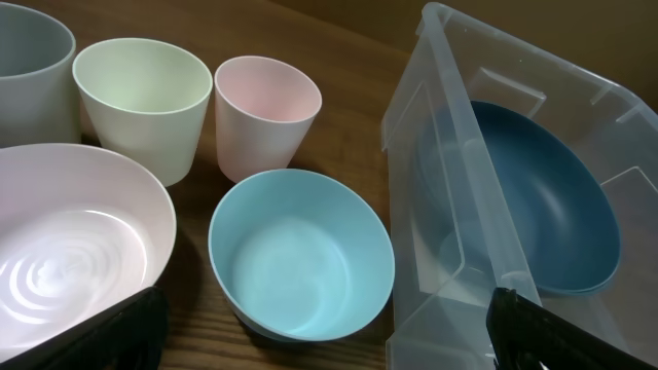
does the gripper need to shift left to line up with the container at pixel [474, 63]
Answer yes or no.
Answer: No
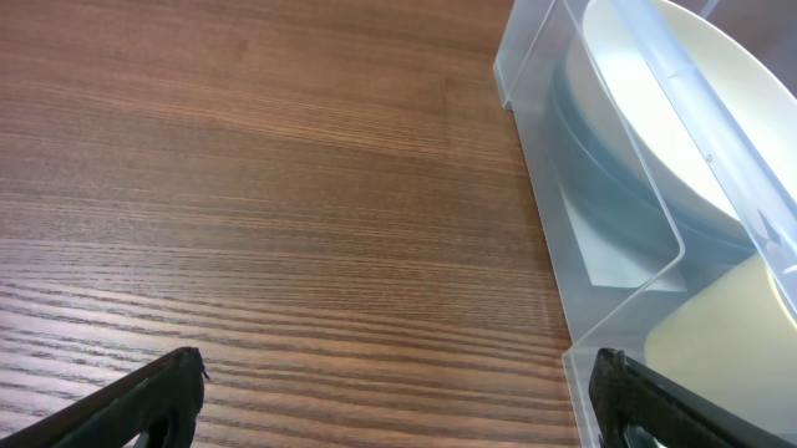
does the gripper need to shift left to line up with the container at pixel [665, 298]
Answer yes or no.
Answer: No
